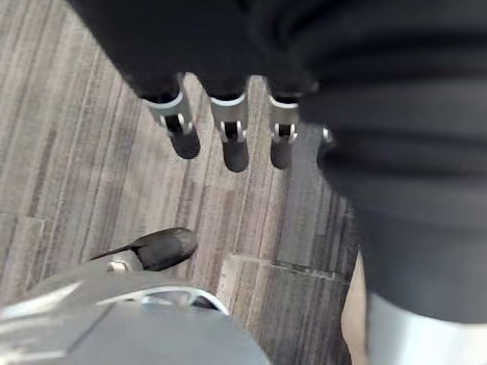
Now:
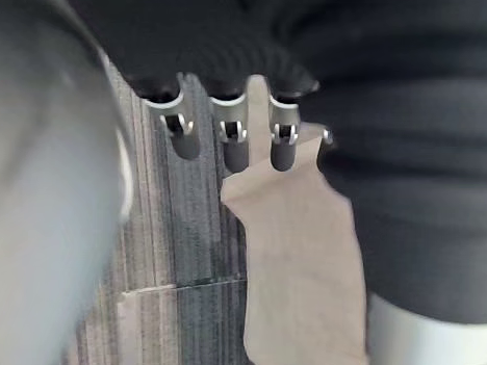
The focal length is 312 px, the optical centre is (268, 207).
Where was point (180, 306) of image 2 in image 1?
[274, 284]
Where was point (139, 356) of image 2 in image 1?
[228, 317]
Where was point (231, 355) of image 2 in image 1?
[309, 353]
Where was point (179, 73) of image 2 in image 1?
on the gripper
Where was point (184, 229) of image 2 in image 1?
[295, 213]
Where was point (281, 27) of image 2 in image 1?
on the gripper
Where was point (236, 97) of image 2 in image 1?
on the gripper
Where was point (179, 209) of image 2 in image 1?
[295, 193]
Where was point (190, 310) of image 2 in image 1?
[282, 291]
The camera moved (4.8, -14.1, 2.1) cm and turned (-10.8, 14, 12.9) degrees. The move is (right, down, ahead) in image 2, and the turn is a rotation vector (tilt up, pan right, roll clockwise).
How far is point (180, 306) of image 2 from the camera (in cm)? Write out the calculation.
In image 1: (274, 284)
Lens distortion: small
With the camera's turn undone = (274, 284) rotated by (10.8, -14, -12.9) degrees = (208, 230)
Disparity in y = 230 − 306 = -76 px
Pixels from centre = 230 − 207 = 23 px
Depth = (focal length × move down − pixels from centre × move ahead) / disparity = (312 × (-14.1) − 23 × 2.1) / (-76) = (-4399.2 − 48.3) / (-76) = -4447.5 / (-76) = 58.5 cm
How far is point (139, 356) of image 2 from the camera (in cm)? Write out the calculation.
In image 1: (228, 317)
Lens distortion: small
With the camera's turn undone = (228, 317) rotated by (10.8, -14, -12.9) degrees = (171, 273)
Disparity in y = 273 − 356 = -83 px
Pixels from centre = 273 − 207 = 66 px
Depth = (focal length × move down − pixels from centre × move ahead) / disparity = (312 × (-14.1) − 66 × 2.1) / (-83) = (-4399.2 − 138.6) / (-83) = -4537.8 / (-83) = 54.7 cm
